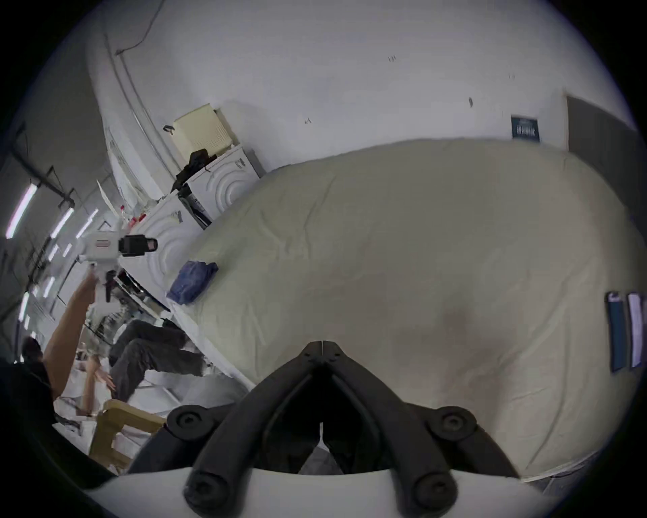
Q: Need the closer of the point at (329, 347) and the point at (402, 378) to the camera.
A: point at (329, 347)
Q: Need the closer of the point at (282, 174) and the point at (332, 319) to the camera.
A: point at (332, 319)
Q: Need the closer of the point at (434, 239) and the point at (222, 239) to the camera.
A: point at (434, 239)
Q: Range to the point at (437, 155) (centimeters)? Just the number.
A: 58.0
